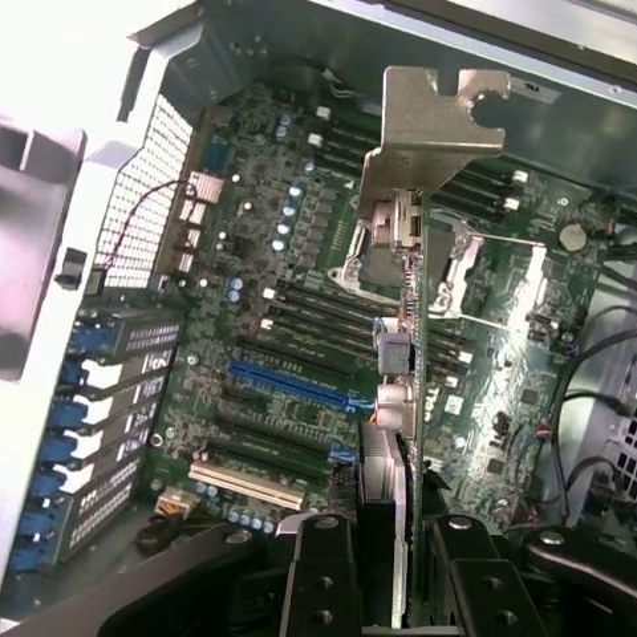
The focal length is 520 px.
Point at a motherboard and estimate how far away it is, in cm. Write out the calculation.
Position in the image: (289, 288)
Opposite edges: (175, 276), (552, 388)
Span in pixels = √((552 - 175)² + (388 - 276)²) = 393 px
Physical span ≈ 29.2 cm
Distance = focal length · physical span / span in pixels = 520 · 29.2 / 393 = 38.6 cm
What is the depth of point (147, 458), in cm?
39.6
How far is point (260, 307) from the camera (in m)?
0.389
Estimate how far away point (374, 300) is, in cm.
38.8
